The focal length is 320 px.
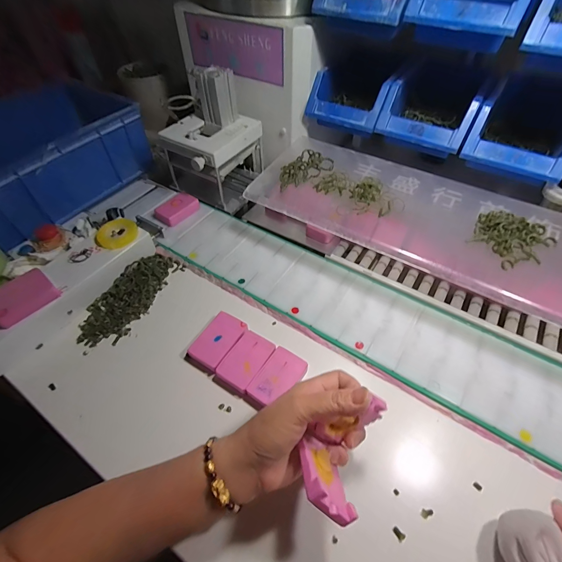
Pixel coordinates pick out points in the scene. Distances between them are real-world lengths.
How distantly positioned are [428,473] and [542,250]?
27.8 cm

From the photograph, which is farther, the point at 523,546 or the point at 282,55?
the point at 282,55

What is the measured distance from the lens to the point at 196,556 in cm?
28.8

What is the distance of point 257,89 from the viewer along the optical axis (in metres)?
0.549

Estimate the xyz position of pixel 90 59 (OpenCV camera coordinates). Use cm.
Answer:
(-58.6, -68.2, 98.6)

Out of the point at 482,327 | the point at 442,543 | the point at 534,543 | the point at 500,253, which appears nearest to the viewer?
the point at 534,543

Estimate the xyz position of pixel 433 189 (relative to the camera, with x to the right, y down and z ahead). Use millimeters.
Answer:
(213, -128, 448)

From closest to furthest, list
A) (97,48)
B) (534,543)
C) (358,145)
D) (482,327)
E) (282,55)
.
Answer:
(534,543)
(482,327)
(282,55)
(358,145)
(97,48)

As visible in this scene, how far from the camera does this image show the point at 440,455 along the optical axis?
1.097 feet

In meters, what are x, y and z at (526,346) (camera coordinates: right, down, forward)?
(0.313, 0.083, 0.408)

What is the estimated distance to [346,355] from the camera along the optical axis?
15.98 inches

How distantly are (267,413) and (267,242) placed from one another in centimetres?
31.3

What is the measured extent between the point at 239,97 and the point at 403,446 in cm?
57.9

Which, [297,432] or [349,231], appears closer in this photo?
[297,432]

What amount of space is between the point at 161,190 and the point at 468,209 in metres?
0.542

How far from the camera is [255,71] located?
537 millimetres

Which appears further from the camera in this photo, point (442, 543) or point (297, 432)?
point (442, 543)

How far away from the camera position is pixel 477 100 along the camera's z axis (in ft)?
1.410

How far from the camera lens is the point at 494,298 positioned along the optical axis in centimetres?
34.5

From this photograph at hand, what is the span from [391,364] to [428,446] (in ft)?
0.300

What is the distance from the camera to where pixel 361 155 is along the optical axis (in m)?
0.502

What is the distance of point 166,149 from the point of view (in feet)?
1.924

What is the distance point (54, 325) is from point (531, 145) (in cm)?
72.1
